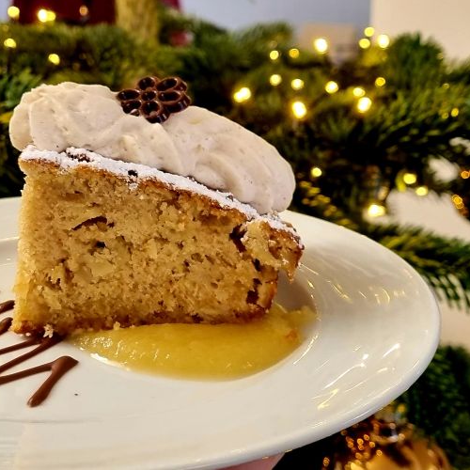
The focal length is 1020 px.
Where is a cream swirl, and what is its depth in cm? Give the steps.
Location: (157, 142)
Edges: (18, 105), (293, 179)
Size in the image = √((293 − 18)² + (179 − 105)²) = 285 px
Real size ≈ 10.0 cm
Depth = focal length × real size ÷ size in the image = 1020 × 10.0 ÷ 285 = 35.8 cm
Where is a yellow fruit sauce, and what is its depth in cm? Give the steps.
Location: (201, 345)
Edges: (70, 341), (301, 339)
Size in the image = √((301 − 70)² + (341 − 339)²) = 231 px
Real size ≈ 7.7 cm
Depth = focal length × real size ÷ size in the image = 1020 × 7.7 ÷ 231 = 34.0 cm
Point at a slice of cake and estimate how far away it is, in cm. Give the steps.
Location: (143, 211)
Edges: (27, 184), (302, 248)
Size in the image = √((302 − 27)² + (248 − 184)²) = 282 px
Real size ≈ 10.0 cm
Depth = focal length × real size ÷ size in the image = 1020 × 10.0 ÷ 282 = 36.2 cm
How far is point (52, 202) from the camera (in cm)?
36.6
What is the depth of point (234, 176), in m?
0.355
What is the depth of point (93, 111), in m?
0.359
